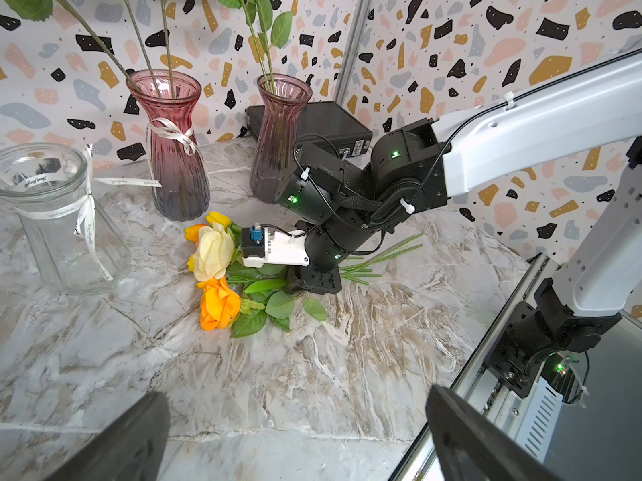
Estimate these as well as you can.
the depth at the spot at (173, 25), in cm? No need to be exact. 51 cm.
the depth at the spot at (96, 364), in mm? 314 mm.
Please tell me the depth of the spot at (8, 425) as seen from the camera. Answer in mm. 256 mm.
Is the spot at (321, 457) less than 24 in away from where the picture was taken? Yes.
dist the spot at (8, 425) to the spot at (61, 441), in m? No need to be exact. 0.06 m.
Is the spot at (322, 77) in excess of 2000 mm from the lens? No.
